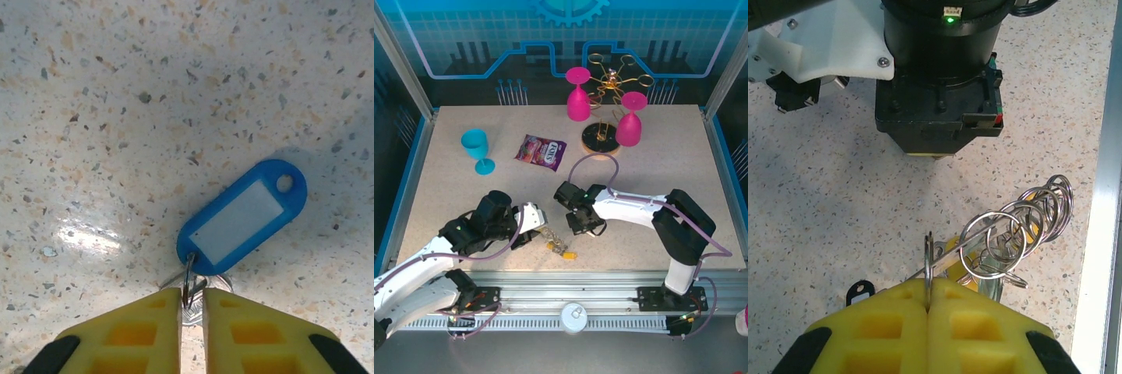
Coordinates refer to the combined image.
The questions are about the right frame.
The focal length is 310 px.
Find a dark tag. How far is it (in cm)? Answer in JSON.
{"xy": [859, 292], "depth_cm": 22.4}
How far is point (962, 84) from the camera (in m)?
0.156
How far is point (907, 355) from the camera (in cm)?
5.6
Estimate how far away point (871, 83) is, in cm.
30.8
